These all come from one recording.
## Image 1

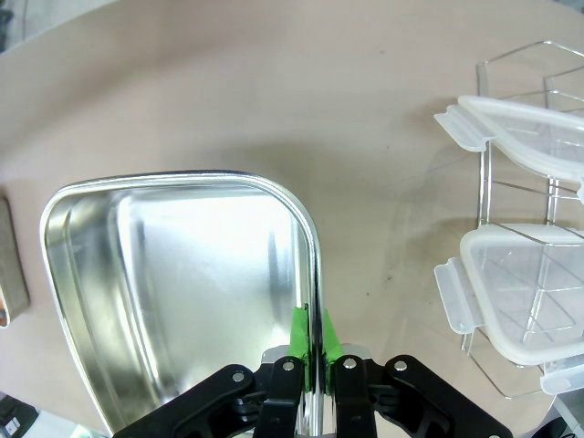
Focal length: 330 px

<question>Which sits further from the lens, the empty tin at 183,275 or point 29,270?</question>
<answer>Point 29,270</answer>
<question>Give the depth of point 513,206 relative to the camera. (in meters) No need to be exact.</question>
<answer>About 0.28 metres</answer>
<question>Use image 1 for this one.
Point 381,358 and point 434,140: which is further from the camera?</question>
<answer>Point 381,358</answer>
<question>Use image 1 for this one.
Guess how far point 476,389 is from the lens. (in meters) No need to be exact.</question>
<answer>About 0.33 metres</answer>
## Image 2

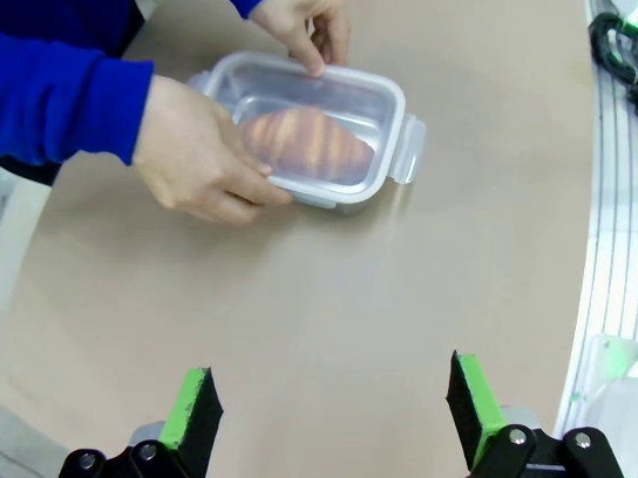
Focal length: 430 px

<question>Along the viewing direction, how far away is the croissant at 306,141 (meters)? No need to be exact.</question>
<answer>About 0.39 metres</answer>
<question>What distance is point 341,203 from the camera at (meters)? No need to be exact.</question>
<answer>About 0.37 metres</answer>
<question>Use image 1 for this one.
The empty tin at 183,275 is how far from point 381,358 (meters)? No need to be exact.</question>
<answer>About 0.22 metres</answer>
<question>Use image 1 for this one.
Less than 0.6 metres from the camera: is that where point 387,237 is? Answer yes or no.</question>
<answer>Yes</answer>
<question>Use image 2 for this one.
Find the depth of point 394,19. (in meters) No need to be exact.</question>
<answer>About 0.48 metres</answer>
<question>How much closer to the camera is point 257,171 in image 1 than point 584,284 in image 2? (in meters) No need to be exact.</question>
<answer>0.22 metres</answer>
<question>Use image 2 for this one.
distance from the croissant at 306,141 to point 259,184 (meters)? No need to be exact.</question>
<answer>About 0.08 metres</answer>
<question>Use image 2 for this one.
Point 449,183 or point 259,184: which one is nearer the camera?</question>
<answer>Point 259,184</answer>
